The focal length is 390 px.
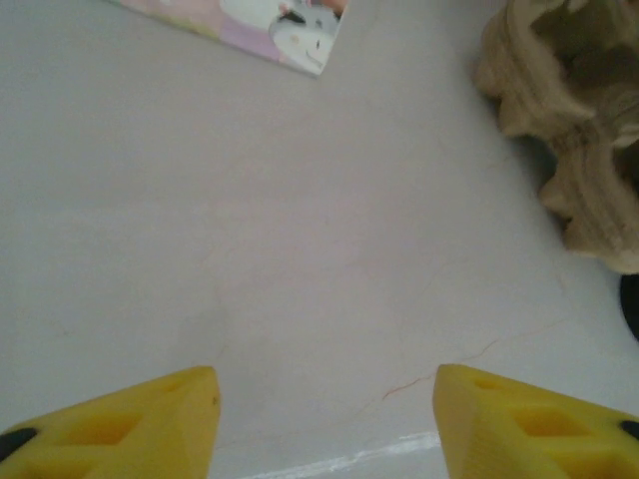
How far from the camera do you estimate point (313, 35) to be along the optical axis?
25.0cm

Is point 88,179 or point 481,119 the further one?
point 481,119

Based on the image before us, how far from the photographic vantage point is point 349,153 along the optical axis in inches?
11.04

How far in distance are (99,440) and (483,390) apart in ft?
0.237

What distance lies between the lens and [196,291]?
9.18 inches

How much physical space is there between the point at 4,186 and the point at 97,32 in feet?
0.372

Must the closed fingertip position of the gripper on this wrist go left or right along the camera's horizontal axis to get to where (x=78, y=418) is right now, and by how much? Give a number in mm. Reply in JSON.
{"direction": "left", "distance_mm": 43}

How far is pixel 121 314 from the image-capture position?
220 mm

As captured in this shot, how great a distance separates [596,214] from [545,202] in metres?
0.057

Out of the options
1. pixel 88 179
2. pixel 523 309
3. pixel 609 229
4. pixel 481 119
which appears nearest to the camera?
pixel 88 179

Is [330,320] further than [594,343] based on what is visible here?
No

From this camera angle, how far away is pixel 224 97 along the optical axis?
0.865ft

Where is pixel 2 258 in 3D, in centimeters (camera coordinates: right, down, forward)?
(-17.1, 1.1, 20.9)

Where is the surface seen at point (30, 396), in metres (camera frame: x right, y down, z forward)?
(-0.149, 0.081, 0.200)

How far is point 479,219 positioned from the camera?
29.8cm

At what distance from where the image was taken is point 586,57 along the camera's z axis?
0.294 m

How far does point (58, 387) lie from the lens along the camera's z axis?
204 mm

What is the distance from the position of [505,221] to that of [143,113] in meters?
0.271

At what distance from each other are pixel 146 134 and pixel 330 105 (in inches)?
5.02

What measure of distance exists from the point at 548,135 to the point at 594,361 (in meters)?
0.177

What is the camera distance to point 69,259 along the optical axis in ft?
0.716

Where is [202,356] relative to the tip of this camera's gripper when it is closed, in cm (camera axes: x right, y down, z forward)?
(-7.0, 3.3, 13.3)

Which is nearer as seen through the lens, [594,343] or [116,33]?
[116,33]

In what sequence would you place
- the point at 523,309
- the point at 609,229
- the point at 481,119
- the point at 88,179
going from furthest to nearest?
the point at 481,119, the point at 523,309, the point at 609,229, the point at 88,179

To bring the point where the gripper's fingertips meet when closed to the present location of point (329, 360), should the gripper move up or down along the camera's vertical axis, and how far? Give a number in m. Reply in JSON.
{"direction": "down", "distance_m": 0.041}

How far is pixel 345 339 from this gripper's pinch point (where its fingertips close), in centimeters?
16.1

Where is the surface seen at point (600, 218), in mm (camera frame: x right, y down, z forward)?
(183, -14, 254)
